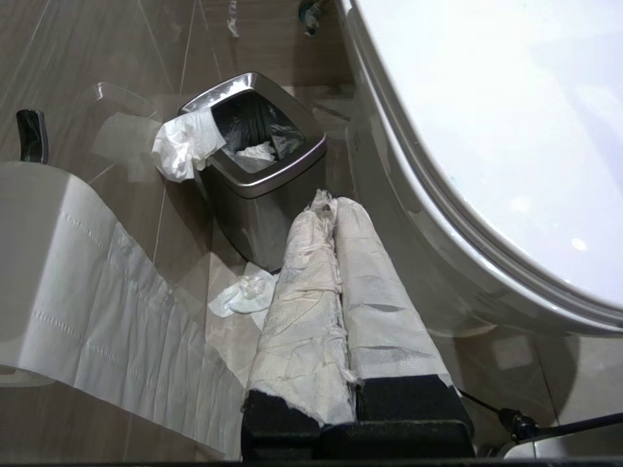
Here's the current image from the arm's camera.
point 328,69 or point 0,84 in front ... point 0,84
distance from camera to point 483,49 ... 19 inches
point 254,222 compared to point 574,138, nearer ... point 574,138
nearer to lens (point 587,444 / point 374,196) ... point 587,444
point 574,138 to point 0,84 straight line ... 20 inches
